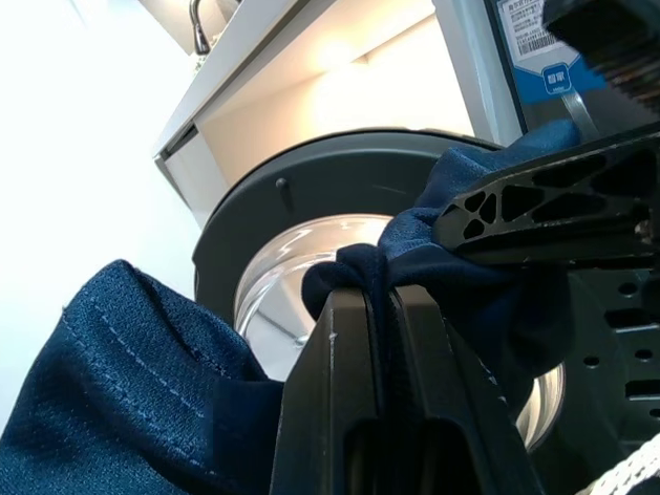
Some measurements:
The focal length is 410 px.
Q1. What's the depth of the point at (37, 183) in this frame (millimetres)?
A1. 1289 millimetres

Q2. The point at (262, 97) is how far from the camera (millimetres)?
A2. 893 millimetres

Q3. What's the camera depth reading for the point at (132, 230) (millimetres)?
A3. 1446 millimetres

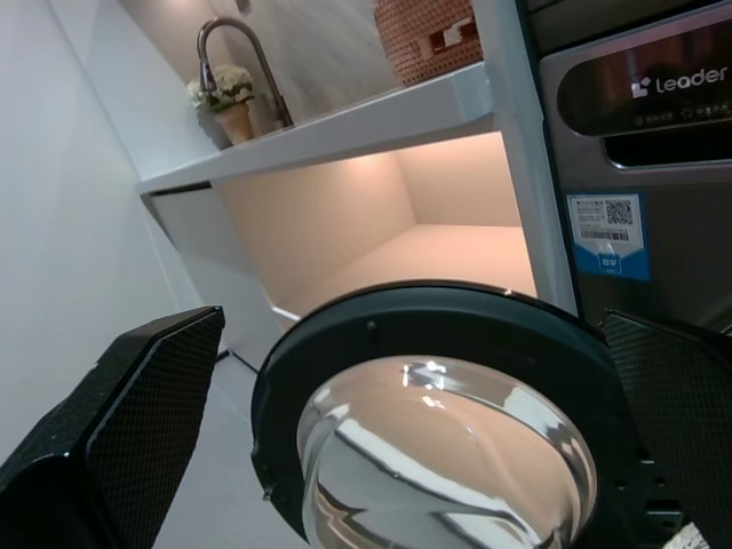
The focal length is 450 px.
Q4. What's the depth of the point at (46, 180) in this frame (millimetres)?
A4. 1269 millimetres

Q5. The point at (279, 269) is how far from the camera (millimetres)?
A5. 982 millimetres

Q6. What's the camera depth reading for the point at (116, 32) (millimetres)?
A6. 1310 millimetres

